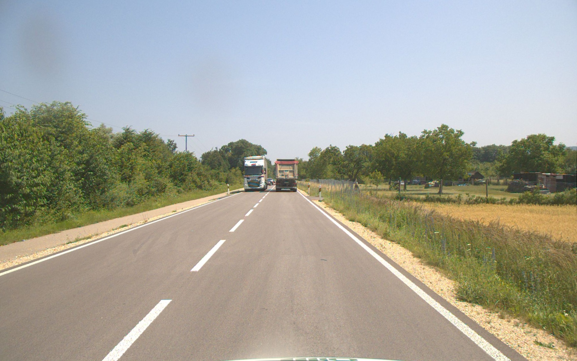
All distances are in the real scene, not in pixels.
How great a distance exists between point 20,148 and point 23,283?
11.1 metres

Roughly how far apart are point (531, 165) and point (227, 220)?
215ft

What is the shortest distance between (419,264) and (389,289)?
8.66 feet

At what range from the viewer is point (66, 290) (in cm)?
694

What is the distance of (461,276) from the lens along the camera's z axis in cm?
821

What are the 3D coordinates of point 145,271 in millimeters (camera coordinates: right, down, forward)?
(-2538, 1539, 8353)

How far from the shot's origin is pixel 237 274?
25.6 feet

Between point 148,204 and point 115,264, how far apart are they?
2164cm

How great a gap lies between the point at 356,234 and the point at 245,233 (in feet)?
10.3

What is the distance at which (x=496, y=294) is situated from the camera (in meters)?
6.35

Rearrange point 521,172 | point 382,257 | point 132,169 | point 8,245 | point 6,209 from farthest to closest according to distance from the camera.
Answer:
1. point 521,172
2. point 132,169
3. point 6,209
4. point 8,245
5. point 382,257

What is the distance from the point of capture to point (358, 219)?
19.3 m

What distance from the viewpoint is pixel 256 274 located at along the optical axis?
7.80 m

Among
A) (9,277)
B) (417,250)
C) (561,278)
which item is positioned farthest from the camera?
(417,250)

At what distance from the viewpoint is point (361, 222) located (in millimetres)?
18885

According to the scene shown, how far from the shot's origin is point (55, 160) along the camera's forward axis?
20918 millimetres

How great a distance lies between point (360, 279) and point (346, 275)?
0.29 metres

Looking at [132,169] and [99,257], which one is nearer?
[99,257]

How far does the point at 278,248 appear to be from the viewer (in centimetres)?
1087

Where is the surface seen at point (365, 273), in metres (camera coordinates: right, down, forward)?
(1.19, 1.51, 8.03)

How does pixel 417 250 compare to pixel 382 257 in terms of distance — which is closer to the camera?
pixel 382 257

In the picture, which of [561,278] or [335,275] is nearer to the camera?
[561,278]

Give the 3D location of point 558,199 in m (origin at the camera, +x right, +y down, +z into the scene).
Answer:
(18.79, 1.50, 34.38)
